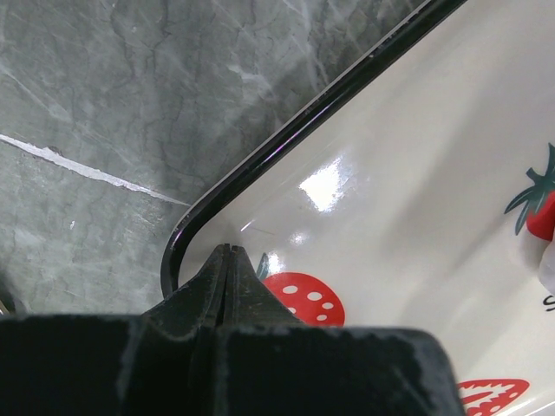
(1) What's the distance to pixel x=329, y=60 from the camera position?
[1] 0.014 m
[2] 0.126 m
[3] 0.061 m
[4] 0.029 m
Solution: 2
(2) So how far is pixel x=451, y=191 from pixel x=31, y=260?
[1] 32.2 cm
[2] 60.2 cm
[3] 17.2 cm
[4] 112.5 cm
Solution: 3
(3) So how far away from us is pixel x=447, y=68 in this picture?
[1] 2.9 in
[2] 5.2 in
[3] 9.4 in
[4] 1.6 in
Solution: 2
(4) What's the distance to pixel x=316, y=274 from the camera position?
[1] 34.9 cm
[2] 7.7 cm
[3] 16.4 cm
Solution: 3
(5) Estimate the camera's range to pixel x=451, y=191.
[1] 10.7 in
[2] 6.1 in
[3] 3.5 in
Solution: 2
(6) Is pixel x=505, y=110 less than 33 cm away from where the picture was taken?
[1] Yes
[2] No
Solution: 1
